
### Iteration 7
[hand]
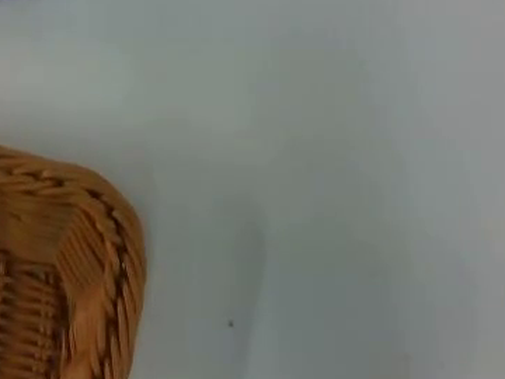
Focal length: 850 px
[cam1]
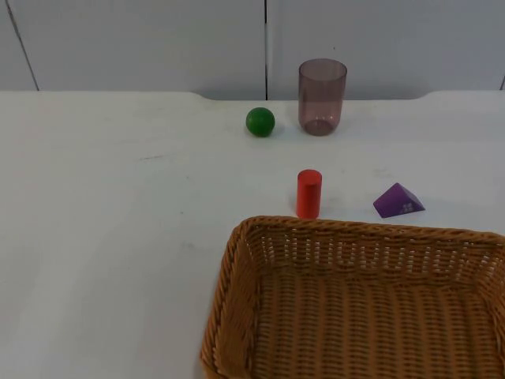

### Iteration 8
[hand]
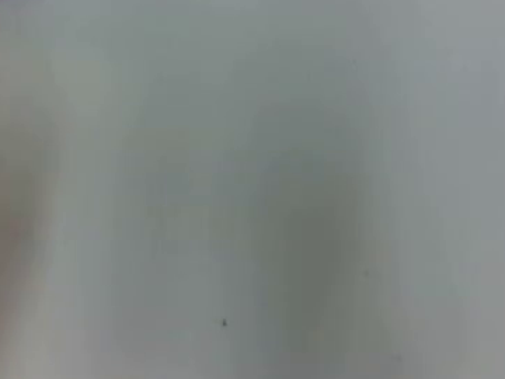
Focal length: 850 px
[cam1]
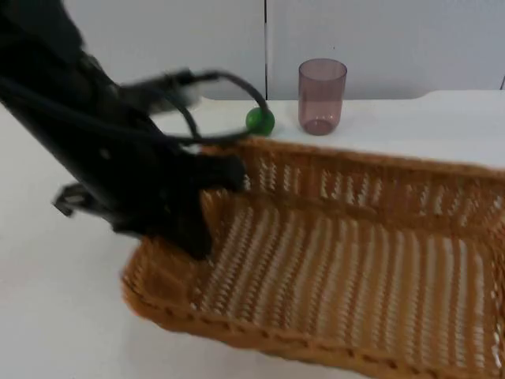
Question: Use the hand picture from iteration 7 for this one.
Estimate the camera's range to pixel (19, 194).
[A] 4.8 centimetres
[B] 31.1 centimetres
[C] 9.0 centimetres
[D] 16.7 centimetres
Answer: [B]

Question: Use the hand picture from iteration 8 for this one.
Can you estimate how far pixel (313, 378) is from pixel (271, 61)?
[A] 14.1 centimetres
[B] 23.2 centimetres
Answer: [A]

